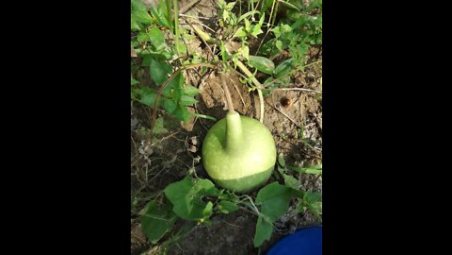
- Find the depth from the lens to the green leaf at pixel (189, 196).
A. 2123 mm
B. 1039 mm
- B
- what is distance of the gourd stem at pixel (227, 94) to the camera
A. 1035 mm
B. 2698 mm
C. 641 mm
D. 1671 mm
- A
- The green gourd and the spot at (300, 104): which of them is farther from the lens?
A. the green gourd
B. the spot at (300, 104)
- B
